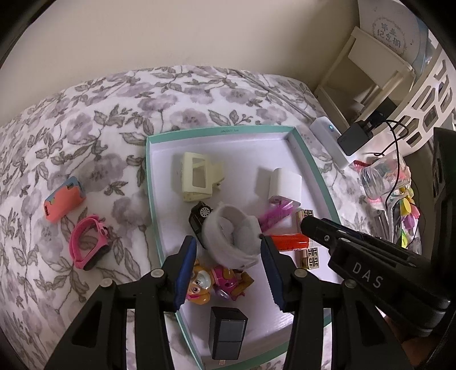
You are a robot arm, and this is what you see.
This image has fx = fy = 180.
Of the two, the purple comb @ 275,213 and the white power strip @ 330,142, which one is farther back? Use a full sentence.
Measured from the camera, the farther of the purple comb @ 275,213 and the white power strip @ 330,142 is the white power strip.
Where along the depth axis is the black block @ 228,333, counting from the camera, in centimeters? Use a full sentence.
Along the camera's viewing axis, the black block @ 228,333 is 12.2 cm out.
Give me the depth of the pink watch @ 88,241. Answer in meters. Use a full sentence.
Relative to the camera, the pink watch @ 88,241 sits at a depth of 0.160 m.
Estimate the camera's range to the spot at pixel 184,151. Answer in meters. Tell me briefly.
The spot at pixel 184,151 sits 0.232 m from the camera.
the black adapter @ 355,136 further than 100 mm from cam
Yes
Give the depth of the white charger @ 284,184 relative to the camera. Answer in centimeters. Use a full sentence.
From the lens, the white charger @ 284,184 is about 21.2 cm away.
